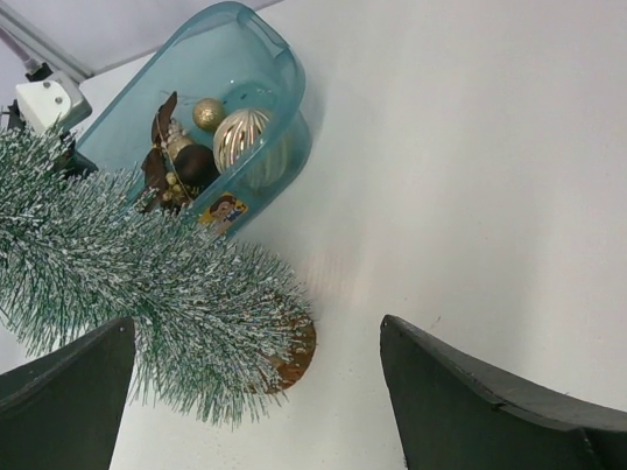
What lateral correction lines the TCP up with the pierced gold bauble seen at column 209, row 112? A rough figure will do.
=> 6 centimetres to the left.
How far is the dark bauble seen at column 196, row 168 from my fingertips? A rough figure will do.
=> Roughly 37 centimetres.
Tool tip moves 10 centimetres along its heading. Still short of the frosted tree afterwards?
=> no
State the lateral offset of the frosted tree with respect to the gripper tips. A rough figure will do.
=> 11 centimetres to the left, more or less.
How far must the end effector move forward until its tips are level with the pierced gold bauble seen at column 209, row 112? A rough figure will do.
=> About 39 centimetres along the axis.
